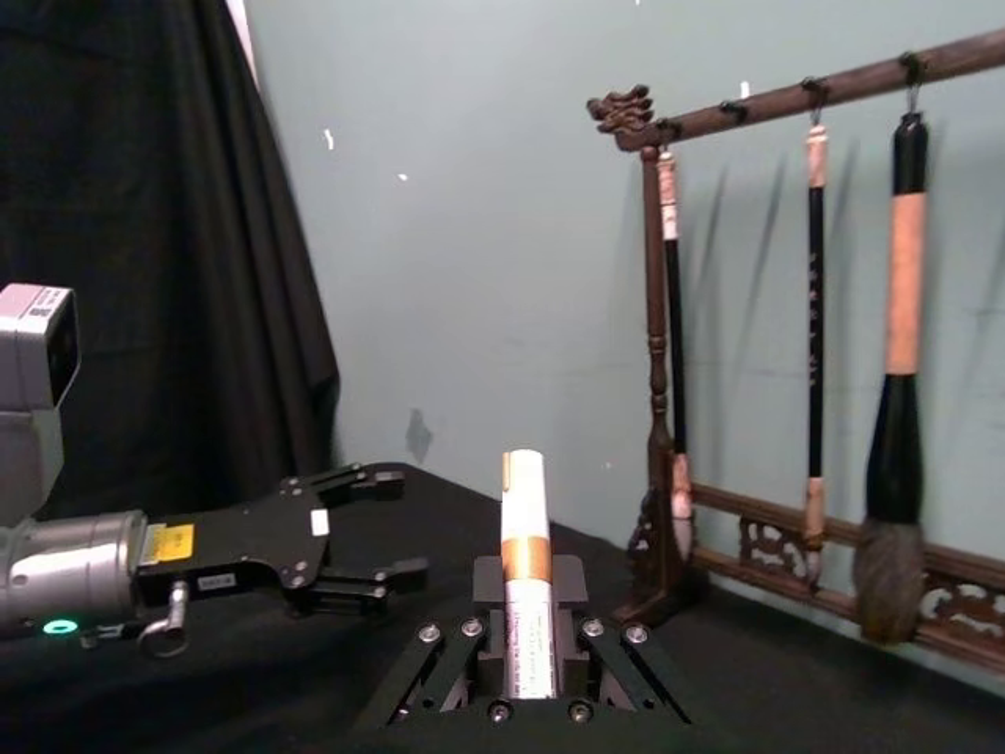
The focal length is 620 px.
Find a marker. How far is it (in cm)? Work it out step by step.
Pixel: (525, 503)
Edge pixels: (505, 575), (550, 573)
Size in pixels = √((550 - 505)² + (575 - 573)²) = 45 px
Actual size ≈ 1.1 cm
Distance from the camera = focal length · actual size / size in pixels = 620 · 1.1 / 45 = 15.2 cm
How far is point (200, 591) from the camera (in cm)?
32.6
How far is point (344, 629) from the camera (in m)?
0.472
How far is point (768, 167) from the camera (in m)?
0.392
